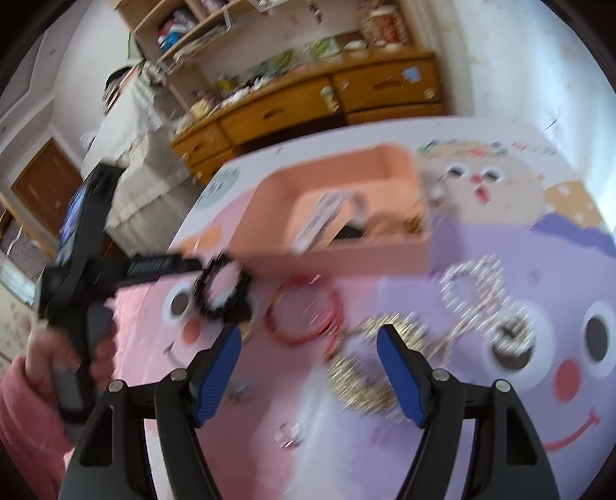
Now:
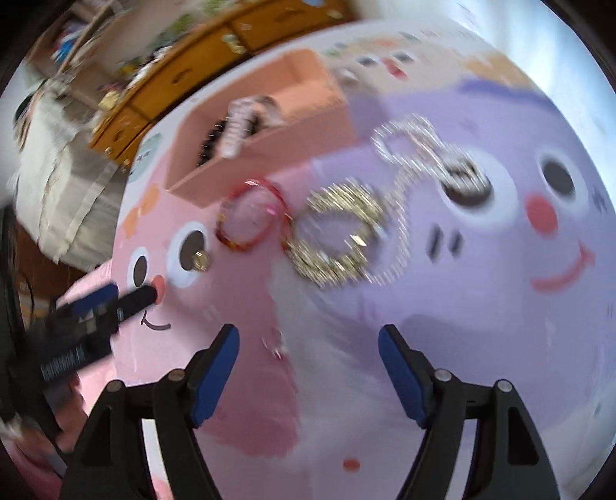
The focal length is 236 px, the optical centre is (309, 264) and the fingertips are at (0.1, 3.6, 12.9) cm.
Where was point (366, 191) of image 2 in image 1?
[418, 328]
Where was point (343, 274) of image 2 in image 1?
[368, 402]
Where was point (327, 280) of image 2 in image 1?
[352, 402]
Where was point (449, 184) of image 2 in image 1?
[492, 341]
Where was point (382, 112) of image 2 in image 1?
[458, 242]
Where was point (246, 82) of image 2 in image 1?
[335, 161]
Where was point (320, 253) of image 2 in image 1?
[356, 376]
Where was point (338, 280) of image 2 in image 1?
[362, 406]
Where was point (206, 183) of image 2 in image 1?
[270, 265]
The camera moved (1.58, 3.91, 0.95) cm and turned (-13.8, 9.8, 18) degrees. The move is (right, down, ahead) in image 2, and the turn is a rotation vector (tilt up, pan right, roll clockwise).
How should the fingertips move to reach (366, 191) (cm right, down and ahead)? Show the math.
Same point in image 1: (418, 328)
Lens distortion: too large to triangulate
Estimated depth ≈ 15.5 cm
Right of the camera ≈ 4.0 cm
Down from the camera ≈ -5.1 cm
From the fingertips = (right, down, depth) - fingertips = (4.0, -5.1, 15.5) - (0.1, 3.6, 12.9) = (3.9, -8.7, 2.6) cm
Between the fingers? no
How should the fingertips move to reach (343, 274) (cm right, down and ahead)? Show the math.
Same point in image 1: (368, 402)
Lens distortion: too large to triangulate
Estimated depth ≈ 14.5 cm
Right of the camera = (x - centre x) * depth / focal length = (343 - 309) * 14.5 / 236 = 2.1 cm
Down from the camera = (y - centre y) * depth / focal length = (274 - 264) * 14.5 / 236 = 0.6 cm
From the fingertips = (right, down, depth) - fingertips = (2.1, 0.6, 14.5) - (0.1, 3.6, 12.9) = (2.0, -3.0, 1.6) cm
Between the fingers? no
